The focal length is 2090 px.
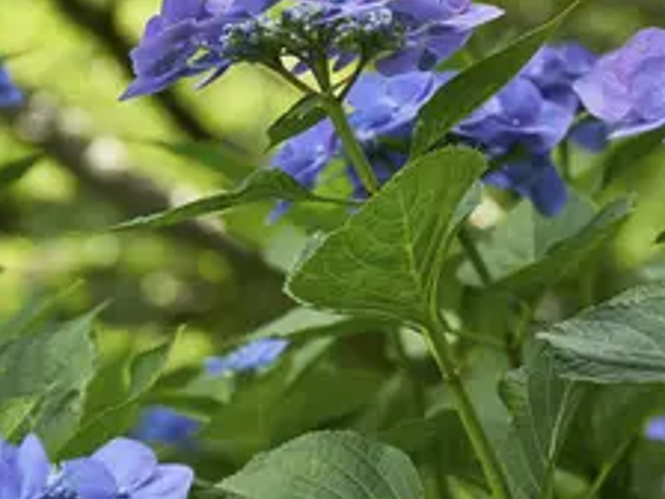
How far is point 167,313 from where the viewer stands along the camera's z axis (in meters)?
8.74

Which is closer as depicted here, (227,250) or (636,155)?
(636,155)

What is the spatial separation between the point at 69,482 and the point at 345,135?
0.24m

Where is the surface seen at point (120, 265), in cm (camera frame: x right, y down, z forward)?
(-81, 6, 798)

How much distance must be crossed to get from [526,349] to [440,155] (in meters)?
0.28

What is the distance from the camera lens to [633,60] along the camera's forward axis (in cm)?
98

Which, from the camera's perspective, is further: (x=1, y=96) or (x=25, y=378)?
(x=1, y=96)

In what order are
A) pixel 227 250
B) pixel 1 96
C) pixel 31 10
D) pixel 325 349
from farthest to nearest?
pixel 31 10
pixel 227 250
pixel 1 96
pixel 325 349

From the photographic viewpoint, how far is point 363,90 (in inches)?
46.9

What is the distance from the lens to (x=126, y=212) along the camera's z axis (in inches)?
184

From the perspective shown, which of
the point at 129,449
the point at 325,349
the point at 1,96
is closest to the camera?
the point at 129,449

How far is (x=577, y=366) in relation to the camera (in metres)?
0.94

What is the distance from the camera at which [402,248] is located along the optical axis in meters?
0.94

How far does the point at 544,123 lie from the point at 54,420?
0.33 m

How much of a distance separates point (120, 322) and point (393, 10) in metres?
7.74

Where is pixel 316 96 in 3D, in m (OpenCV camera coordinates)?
(-0.01, -0.07, 1.02)

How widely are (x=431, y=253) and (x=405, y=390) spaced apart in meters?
0.45

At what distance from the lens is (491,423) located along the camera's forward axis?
1212 mm

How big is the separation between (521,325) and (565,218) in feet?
0.26

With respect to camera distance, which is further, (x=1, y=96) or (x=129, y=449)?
(x=1, y=96)

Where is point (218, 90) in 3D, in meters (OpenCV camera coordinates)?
(-0.35, -0.49, 6.40)

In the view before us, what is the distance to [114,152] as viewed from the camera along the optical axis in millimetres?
4509

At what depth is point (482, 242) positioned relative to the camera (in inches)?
55.2
